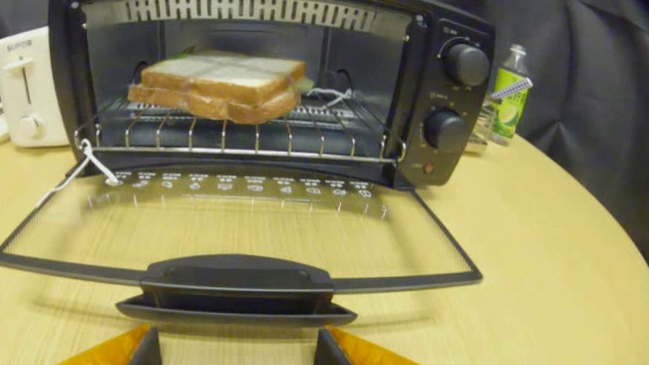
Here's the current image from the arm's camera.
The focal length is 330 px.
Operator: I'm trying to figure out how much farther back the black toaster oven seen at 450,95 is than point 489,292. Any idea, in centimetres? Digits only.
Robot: 3.5
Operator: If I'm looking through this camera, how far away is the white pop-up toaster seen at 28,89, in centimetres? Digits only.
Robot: 20.3
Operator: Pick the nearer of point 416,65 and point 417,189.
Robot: point 416,65
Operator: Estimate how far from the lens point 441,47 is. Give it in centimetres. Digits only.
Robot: 19.7
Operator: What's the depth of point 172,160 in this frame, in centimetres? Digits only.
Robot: 21.6
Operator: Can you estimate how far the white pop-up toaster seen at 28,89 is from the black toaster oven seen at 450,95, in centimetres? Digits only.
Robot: 36.4
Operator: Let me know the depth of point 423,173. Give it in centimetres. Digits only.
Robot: 25.7
